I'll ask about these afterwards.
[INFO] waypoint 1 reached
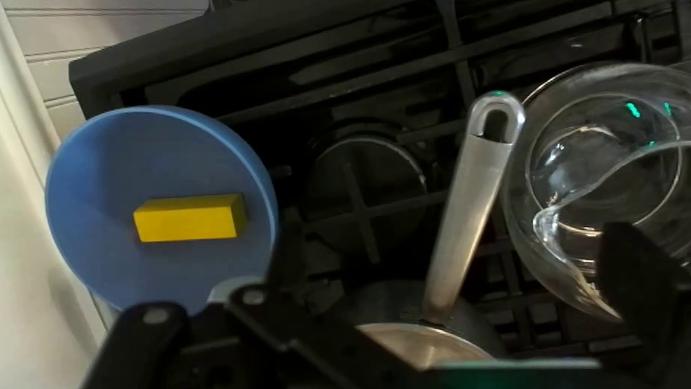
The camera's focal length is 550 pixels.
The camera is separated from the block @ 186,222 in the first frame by 42.6 centimetres.
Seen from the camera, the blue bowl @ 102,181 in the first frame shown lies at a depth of 43.0 centimetres.
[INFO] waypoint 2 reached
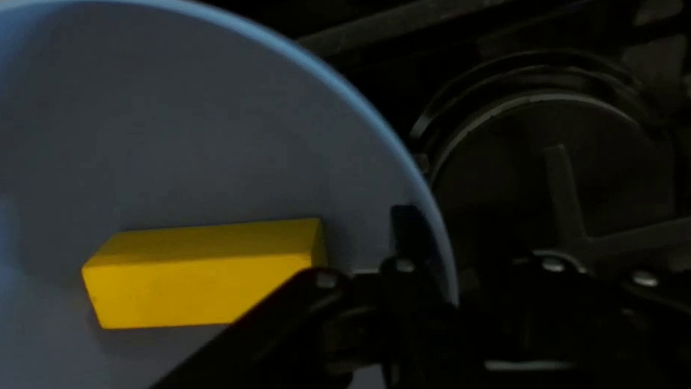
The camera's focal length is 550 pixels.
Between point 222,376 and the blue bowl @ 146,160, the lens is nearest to point 222,376.
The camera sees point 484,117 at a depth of 22.8 centimetres.
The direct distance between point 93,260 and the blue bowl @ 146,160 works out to 4.0 centimetres.
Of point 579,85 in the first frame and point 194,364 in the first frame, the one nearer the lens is point 194,364 in the first frame.
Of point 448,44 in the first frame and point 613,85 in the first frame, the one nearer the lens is point 613,85 in the first frame.
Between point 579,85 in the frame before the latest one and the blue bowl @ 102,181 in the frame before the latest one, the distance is 35.2 centimetres.
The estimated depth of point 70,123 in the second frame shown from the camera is 17.9 centimetres.
